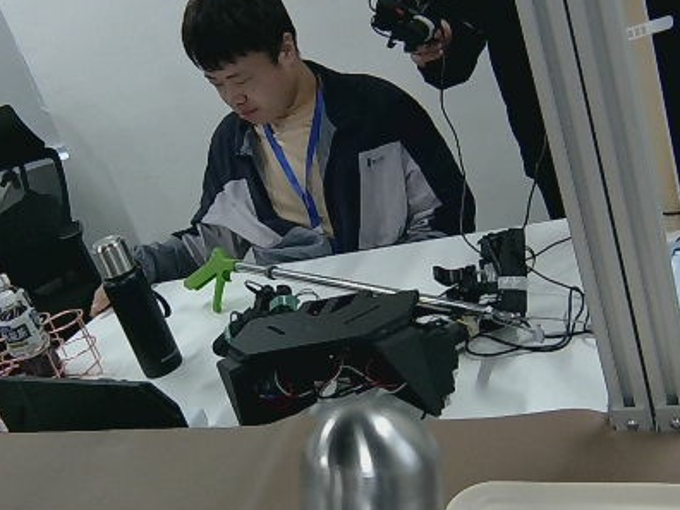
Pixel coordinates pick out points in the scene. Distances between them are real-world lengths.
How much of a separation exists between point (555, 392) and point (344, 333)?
0.255 m

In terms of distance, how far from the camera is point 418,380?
3.063ft

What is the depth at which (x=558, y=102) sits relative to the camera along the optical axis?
0.562 meters

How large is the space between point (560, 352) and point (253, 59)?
83.9 cm

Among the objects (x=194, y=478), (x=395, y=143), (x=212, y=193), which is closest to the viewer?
(x=194, y=478)

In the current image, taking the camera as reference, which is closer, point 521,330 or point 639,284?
point 639,284

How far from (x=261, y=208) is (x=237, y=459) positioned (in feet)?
3.187

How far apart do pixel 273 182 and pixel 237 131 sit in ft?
0.482

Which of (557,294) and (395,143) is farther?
(395,143)

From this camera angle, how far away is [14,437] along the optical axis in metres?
1.038

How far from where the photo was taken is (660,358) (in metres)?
0.624

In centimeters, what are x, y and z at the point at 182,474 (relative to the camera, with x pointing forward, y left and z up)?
(82.1, 16.5, -23.1)

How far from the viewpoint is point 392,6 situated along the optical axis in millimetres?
1298

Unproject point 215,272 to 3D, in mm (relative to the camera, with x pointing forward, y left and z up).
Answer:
(1489, 235, -32)

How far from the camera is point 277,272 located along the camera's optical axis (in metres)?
1.359

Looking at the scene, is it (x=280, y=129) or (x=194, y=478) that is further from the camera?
(x=280, y=129)

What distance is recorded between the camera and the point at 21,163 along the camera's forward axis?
305.6 centimetres

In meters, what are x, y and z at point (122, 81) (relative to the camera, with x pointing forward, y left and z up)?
(2.986, 0.821, 0.656)

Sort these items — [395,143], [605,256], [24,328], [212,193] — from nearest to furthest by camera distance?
[605,256], [24,328], [395,143], [212,193]

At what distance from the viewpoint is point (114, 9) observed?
112.58 inches

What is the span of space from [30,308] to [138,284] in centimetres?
19.6

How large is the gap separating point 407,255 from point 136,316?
0.492m

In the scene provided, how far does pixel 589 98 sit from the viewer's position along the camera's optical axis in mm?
554
